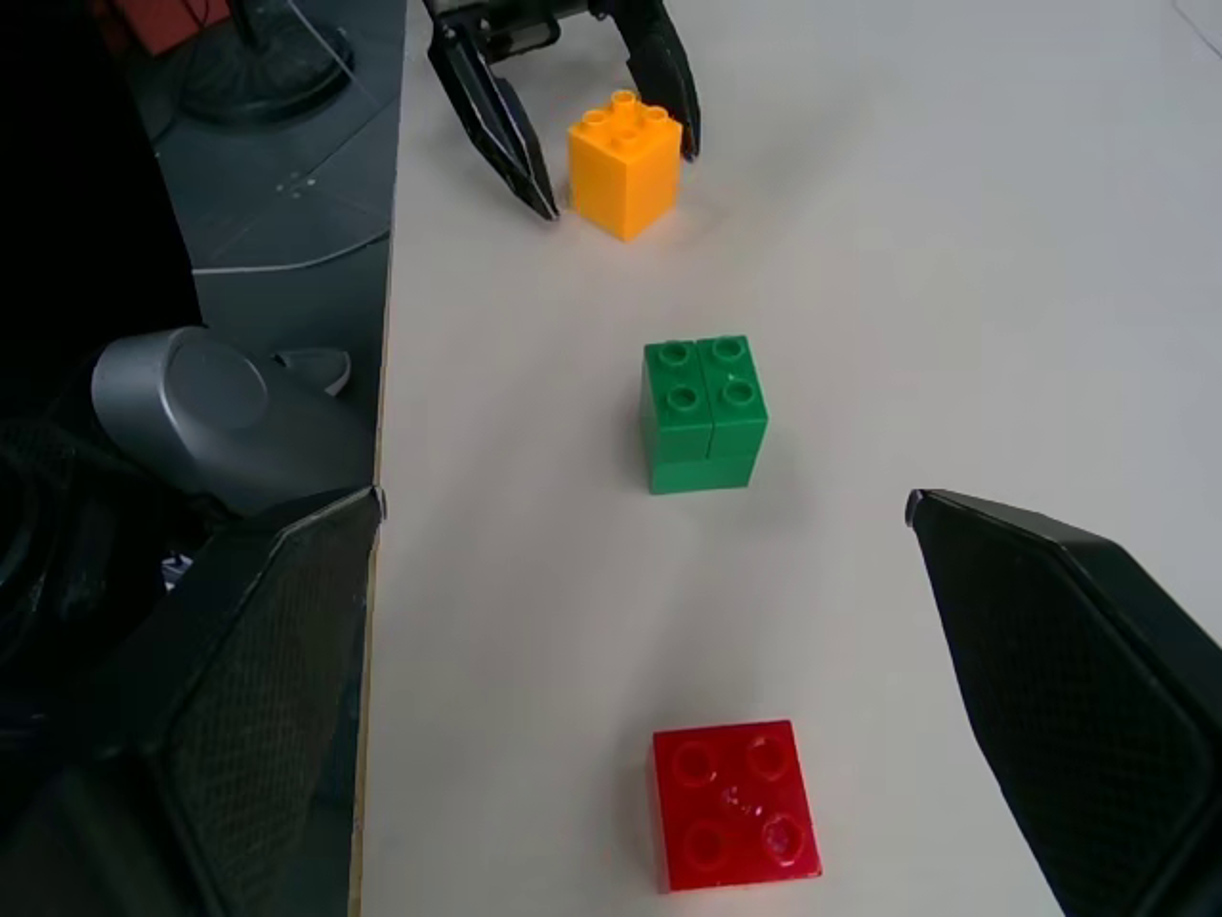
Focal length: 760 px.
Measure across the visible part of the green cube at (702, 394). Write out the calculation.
Real size ~ 4.6 cm
Endpoints: (698, 340), (711, 490)
Apparent size = sqrt((711 - 698)**2 + (490 - 340)**2) = 151 px
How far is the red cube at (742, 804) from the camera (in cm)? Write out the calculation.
Real size ~ 3.1 cm
Endpoints: (657, 812), (806, 799)
Apparent size = sqrt((806 - 657)**2 + (812 - 799)**2) = 150 px
Depth = focal length * real size / apparent size = 760 * 3.1 / 150 = 15.7 cm
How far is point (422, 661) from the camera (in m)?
0.20
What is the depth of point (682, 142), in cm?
30.7
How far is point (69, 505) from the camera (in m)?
0.31
